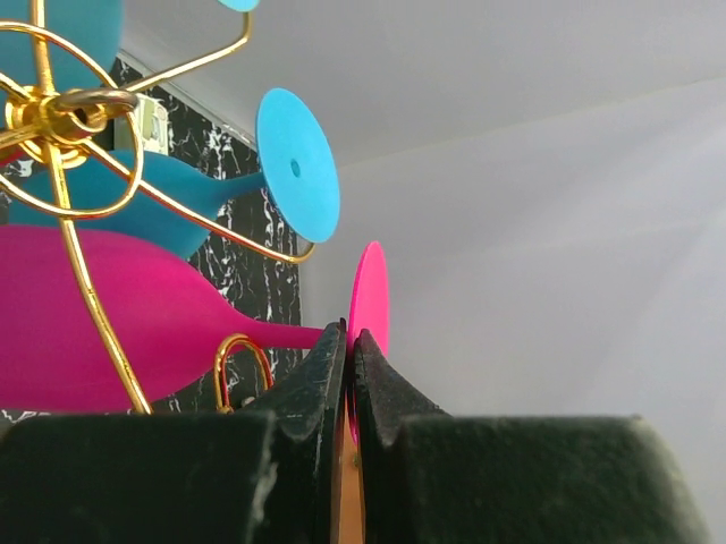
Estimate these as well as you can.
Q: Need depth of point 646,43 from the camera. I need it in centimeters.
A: 65.0
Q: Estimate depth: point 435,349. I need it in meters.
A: 0.814
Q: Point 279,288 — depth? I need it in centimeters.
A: 83.0
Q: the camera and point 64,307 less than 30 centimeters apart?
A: yes
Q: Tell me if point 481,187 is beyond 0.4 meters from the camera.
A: yes
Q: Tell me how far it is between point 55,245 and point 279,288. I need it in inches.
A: 26.2
